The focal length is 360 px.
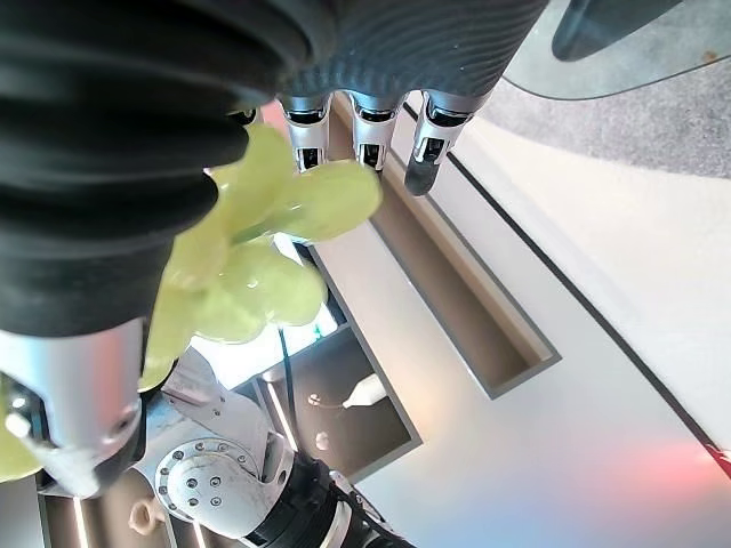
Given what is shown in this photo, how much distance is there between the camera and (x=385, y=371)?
129.6 centimetres

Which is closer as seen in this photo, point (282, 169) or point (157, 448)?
point (282, 169)

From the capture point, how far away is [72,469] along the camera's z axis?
0.339 feet

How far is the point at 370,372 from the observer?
4.300 feet

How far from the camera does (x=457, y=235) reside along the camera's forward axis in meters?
1.455

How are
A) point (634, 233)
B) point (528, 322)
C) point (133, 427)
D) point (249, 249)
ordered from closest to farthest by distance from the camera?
1. point (133, 427)
2. point (249, 249)
3. point (634, 233)
4. point (528, 322)

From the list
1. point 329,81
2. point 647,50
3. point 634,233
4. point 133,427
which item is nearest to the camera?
point 329,81

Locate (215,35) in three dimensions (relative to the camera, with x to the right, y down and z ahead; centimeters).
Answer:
(-1.6, -3.2, 4.5)

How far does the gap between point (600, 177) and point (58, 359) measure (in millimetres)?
1304

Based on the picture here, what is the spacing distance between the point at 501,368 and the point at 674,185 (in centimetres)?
70.3

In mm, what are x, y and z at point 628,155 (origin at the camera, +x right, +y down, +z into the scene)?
(731, -357, 939)

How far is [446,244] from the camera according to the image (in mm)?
1469

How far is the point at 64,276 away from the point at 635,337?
5.329 feet

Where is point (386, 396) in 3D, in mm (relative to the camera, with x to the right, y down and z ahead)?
(138, 366, 1273)

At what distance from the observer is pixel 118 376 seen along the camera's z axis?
86 millimetres

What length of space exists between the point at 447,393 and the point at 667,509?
740 millimetres

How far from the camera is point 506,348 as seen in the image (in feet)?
4.234

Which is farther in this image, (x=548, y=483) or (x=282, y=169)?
(x=548, y=483)

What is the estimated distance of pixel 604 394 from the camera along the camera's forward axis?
1233 millimetres

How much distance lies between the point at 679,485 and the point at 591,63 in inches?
51.72

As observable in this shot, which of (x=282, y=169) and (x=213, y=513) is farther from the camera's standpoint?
(x=213, y=513)

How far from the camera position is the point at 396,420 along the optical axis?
1238 mm

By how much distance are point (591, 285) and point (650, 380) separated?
0.373 metres
